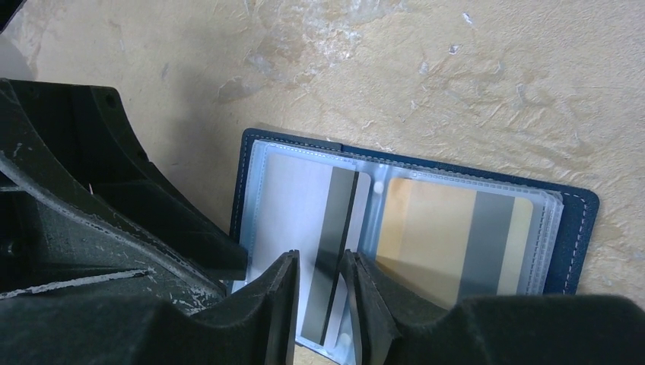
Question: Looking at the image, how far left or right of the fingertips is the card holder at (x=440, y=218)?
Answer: Roughly 0.048 metres right for the card holder.

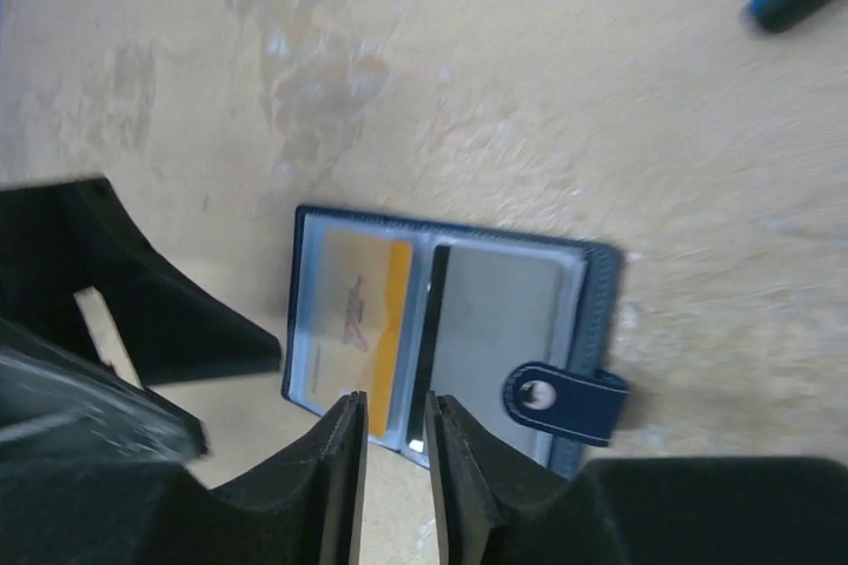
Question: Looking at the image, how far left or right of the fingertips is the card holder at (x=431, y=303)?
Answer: Roughly 0.013 metres right for the card holder at (x=431, y=303).

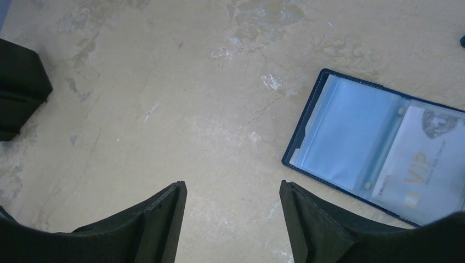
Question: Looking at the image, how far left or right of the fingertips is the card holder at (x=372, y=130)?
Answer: Roughly 0.122 metres right for the card holder.

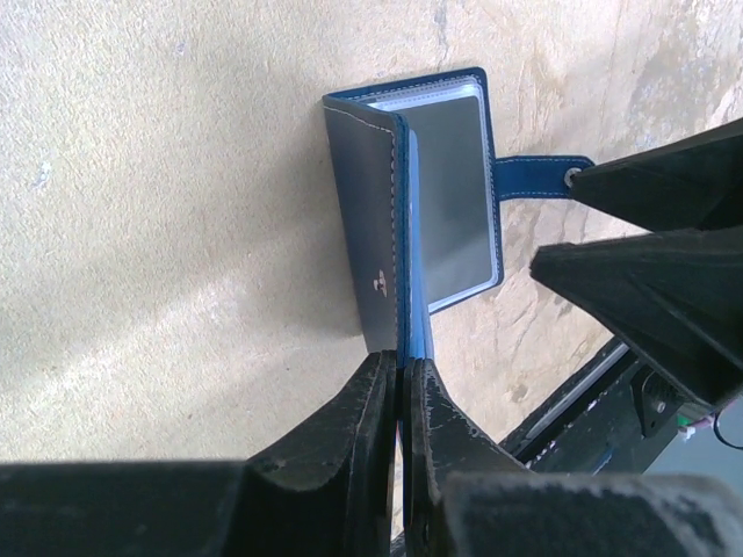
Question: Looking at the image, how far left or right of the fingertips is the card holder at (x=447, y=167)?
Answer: Roughly 0.016 metres right for the card holder.

